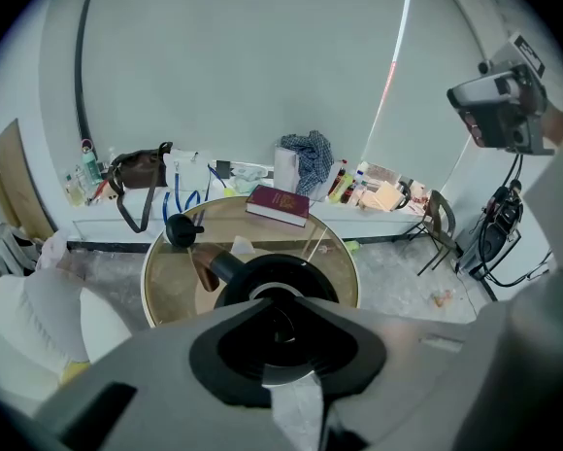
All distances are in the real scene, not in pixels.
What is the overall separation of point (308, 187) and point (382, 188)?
86.1cm

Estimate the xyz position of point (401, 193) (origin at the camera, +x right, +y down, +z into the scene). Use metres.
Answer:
(0.932, -0.248, 0.949)

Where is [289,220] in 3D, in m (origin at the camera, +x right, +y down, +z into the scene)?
(0.030, -0.019, 0.519)

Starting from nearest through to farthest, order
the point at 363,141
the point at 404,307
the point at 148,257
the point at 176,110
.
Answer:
the point at 148,257 → the point at 176,110 → the point at 363,141 → the point at 404,307

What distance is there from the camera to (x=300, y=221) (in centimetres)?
51.7

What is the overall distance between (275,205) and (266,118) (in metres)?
0.47

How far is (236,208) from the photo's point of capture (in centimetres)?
56.2

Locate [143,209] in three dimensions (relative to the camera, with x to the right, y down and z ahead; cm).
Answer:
(-65.1, -7.8, 53.4)

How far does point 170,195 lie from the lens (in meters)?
0.58

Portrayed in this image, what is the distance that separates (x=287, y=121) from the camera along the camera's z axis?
0.65m

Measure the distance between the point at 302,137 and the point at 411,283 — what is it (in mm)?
1534

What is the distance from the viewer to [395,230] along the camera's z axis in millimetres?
1245

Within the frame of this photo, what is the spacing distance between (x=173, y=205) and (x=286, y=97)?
0.74 metres

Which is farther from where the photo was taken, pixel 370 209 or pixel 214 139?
pixel 370 209

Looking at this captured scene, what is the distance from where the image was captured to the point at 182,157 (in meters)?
0.56

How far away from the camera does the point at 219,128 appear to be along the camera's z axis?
61.3 cm

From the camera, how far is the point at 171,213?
1.965ft

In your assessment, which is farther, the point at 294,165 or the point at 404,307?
the point at 404,307

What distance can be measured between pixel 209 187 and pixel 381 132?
1.10 meters

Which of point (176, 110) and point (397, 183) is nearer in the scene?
point (176, 110)

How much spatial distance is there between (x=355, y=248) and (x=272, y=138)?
100.4 cm

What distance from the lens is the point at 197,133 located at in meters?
0.60

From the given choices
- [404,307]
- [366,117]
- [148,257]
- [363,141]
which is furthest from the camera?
[404,307]
